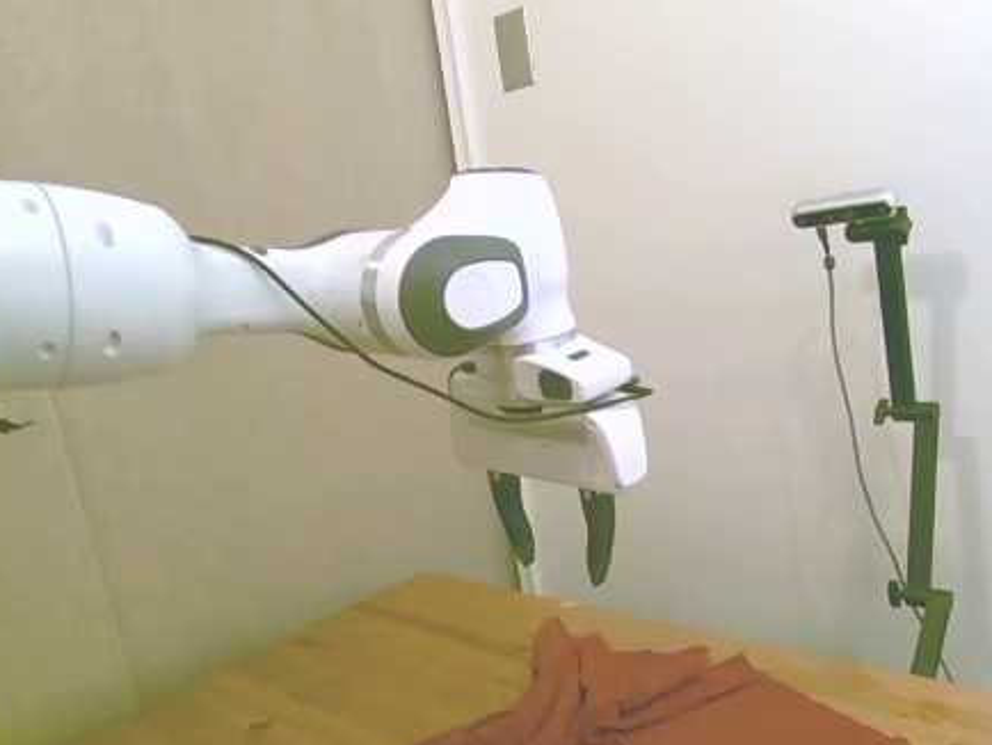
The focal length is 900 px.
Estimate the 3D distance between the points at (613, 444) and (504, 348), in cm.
11.4
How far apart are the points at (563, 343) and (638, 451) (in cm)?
10.4
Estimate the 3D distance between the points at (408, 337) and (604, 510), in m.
0.229
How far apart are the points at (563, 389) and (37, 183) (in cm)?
36.1
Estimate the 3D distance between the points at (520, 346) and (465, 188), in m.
0.123
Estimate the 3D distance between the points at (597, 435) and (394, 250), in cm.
20.4
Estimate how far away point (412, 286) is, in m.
0.605
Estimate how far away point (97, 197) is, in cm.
46.4
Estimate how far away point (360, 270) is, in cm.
64.1
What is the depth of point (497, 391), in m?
0.719
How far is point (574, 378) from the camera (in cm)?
67.6
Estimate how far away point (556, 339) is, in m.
0.702
